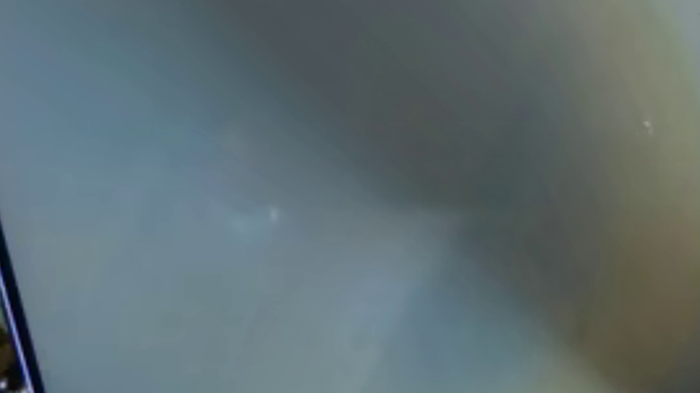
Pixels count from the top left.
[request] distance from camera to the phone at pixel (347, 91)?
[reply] 7.1 cm
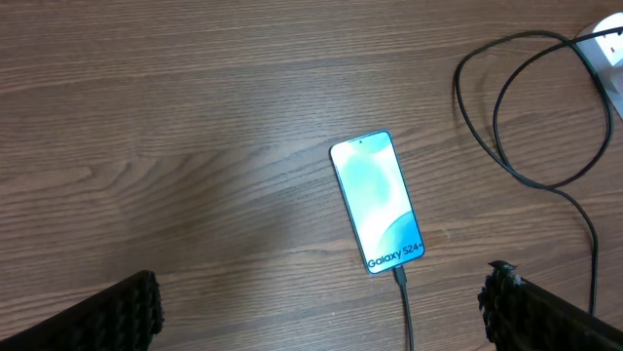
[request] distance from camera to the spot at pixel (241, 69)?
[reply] 35.5 cm
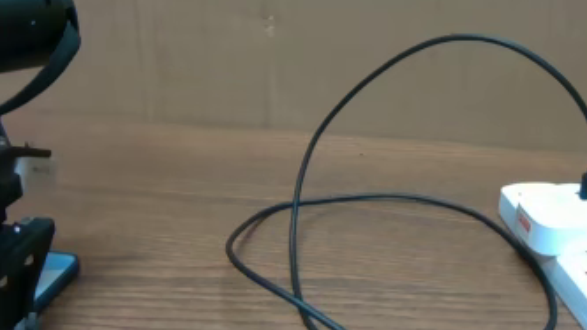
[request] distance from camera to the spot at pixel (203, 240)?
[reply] 45.9 cm
